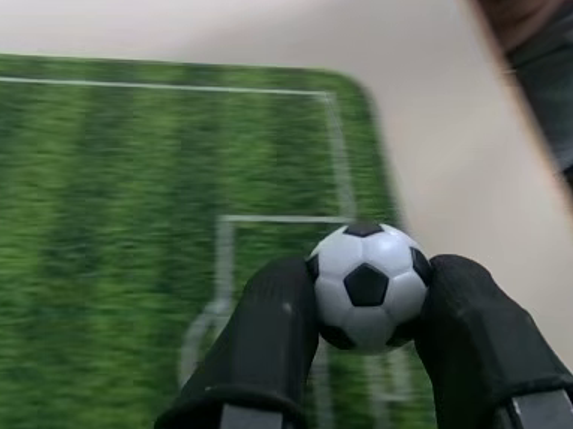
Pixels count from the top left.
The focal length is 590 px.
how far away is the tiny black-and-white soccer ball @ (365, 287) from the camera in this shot 9.0 cm.
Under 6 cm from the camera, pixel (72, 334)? Nope.
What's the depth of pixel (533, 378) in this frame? 6.2 cm.
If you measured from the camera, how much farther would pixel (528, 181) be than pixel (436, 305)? 6.2 cm.
